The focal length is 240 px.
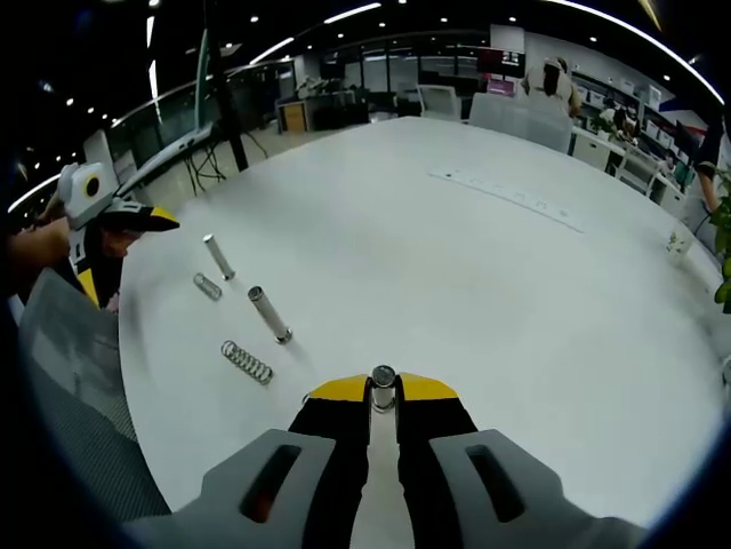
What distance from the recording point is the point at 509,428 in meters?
0.119

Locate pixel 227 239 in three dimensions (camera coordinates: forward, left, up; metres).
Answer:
(0.310, 0.220, 0.045)

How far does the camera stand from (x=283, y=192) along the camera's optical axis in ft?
1.336

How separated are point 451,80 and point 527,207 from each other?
4677 mm

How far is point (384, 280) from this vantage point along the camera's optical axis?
0.751ft

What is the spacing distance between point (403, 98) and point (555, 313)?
5035 millimetres

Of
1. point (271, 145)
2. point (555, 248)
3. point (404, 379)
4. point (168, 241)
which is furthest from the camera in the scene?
point (271, 145)

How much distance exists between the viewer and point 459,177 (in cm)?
40.1

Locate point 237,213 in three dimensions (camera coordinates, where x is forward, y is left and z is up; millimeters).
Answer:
(369, 245, 100)

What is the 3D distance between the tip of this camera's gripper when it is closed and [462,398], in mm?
63

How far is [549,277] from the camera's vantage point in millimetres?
214

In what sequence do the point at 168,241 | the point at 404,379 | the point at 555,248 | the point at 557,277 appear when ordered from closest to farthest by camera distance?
1. the point at 404,379
2. the point at 557,277
3. the point at 555,248
4. the point at 168,241

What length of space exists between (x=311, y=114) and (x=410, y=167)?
4.947 metres

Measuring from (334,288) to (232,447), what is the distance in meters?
0.169

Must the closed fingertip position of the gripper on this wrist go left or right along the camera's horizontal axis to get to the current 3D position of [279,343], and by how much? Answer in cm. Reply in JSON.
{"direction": "left", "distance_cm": 8.4}

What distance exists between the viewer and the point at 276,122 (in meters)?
4.188

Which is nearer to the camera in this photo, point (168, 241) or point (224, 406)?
point (224, 406)

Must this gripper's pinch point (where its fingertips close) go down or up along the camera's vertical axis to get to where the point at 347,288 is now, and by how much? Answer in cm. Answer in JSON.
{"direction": "up", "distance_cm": 4.4}

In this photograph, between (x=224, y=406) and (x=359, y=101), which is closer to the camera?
(x=224, y=406)

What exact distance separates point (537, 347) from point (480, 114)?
1.067 metres

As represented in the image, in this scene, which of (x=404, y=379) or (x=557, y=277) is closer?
(x=404, y=379)

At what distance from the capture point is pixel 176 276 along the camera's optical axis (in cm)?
25.9

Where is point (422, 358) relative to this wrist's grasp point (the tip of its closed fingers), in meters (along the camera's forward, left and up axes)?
(0.043, -0.030, -0.004)

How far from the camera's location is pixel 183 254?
11.69 inches

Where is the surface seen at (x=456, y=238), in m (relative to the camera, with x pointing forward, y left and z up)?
(0.271, -0.095, 0.037)

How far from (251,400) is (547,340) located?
0.245 metres

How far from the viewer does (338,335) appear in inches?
7.41
